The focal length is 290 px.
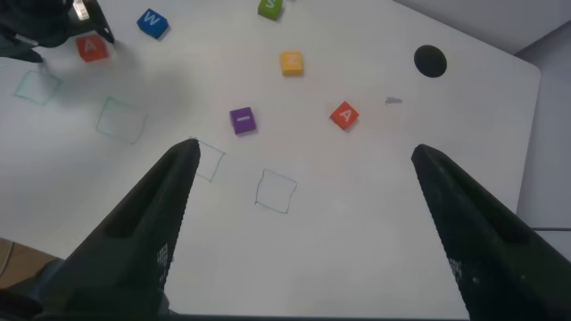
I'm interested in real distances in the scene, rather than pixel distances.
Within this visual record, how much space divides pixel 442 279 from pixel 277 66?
1.294ft

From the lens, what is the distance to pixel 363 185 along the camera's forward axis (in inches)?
16.60

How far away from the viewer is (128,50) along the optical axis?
40.9 cm

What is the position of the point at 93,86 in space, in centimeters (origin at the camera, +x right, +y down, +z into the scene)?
(-25.9, -10.6, 39.2)

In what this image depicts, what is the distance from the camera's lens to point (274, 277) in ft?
1.25

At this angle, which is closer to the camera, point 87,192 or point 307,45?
point 87,192

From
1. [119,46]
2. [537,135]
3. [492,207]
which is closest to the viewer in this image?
[492,207]

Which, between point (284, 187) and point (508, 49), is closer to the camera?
point (284, 187)

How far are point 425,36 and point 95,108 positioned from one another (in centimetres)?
52.3

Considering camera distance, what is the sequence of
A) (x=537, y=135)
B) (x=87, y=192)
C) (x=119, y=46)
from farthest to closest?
(x=537, y=135), (x=119, y=46), (x=87, y=192)

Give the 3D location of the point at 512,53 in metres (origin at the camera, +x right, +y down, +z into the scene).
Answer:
(0.421, -0.201, 0.525)

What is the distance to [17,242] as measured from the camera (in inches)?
13.57

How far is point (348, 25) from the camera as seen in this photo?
1.539 ft

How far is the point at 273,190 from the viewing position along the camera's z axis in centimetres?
40.1

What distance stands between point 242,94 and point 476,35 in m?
0.43

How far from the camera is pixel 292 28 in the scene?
453 millimetres

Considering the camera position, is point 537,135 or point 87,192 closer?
point 87,192

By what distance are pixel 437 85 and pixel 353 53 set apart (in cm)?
14.9

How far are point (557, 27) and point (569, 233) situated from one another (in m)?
0.33

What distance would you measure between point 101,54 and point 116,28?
0.05m

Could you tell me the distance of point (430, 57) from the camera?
0.48 metres

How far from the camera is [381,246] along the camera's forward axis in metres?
0.41

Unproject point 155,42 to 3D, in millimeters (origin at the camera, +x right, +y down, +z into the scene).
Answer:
(-185, -176, 416)
